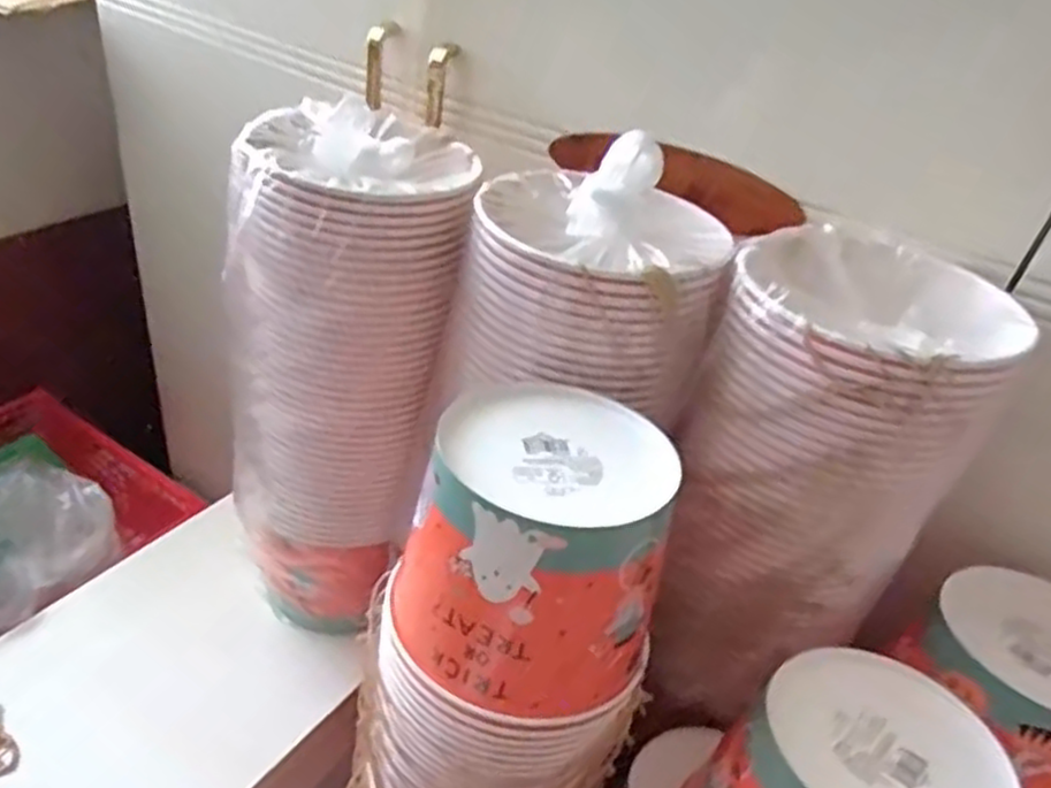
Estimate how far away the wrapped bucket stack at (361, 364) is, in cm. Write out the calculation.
Edge pixels: (396, 114), (279, 614)
Real size ≈ 42.6 cm
Apparent size = √((396 - 279)² + (614 - 114)²) = 514 px
Focal length ≈ 820 px
Distance = focal length · real size / apparent size = 820 · 42.6 / 514 = 68.0 cm
